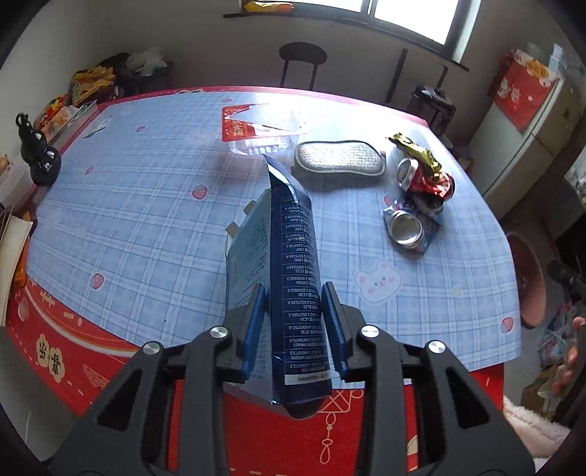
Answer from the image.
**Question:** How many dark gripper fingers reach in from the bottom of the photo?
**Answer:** Two dark gripper fingers reach in from the bottom.

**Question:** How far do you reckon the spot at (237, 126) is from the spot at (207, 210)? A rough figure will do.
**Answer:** About 15cm

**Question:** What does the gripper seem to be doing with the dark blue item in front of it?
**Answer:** It seems to be grasping or handling the dark blue item over the table.

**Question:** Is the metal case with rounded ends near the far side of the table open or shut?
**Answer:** The metal case is lying open.

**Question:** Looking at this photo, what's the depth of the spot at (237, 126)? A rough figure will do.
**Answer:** About 34cm

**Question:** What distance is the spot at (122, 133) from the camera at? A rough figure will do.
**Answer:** About 40cm

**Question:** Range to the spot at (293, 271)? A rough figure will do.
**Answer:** About 11cm

